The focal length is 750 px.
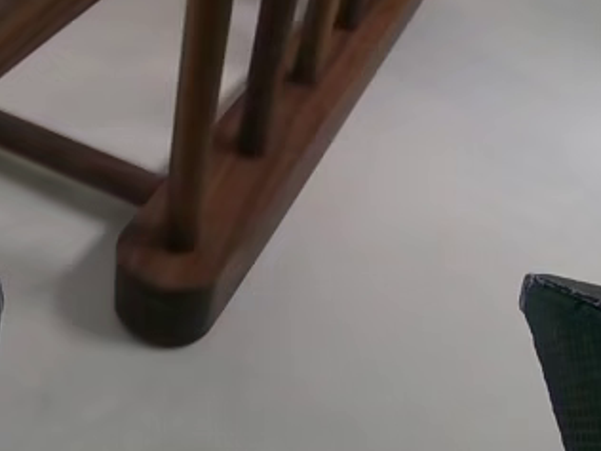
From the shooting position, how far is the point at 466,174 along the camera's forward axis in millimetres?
222

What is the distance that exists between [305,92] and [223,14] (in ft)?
0.280

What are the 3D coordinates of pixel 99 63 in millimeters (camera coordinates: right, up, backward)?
(-62, 50, -228)

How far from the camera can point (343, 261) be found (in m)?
0.187

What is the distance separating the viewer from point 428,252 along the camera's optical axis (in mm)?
195

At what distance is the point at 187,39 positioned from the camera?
0.402ft

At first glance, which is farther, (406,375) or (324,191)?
(324,191)

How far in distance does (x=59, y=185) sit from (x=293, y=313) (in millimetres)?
68

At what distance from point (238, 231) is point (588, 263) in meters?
0.096

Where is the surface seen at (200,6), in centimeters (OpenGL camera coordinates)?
(-1.6, 3.4, -11.7)

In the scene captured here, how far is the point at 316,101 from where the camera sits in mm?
203

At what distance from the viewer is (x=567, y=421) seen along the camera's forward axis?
9.7cm

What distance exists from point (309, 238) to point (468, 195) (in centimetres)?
5.1

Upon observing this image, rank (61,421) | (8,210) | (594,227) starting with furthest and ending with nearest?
(594,227) → (8,210) → (61,421)

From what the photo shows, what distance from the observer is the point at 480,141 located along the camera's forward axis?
0.235m

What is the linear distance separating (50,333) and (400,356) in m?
0.076

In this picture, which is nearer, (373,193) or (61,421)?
(61,421)

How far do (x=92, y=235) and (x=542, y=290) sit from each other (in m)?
0.110

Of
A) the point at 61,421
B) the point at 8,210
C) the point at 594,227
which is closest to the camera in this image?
the point at 61,421

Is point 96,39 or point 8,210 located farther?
point 96,39

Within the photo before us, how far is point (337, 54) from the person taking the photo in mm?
222

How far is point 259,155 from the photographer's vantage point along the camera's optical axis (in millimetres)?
179

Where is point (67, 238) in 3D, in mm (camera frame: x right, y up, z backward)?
(-55, -3, -173)
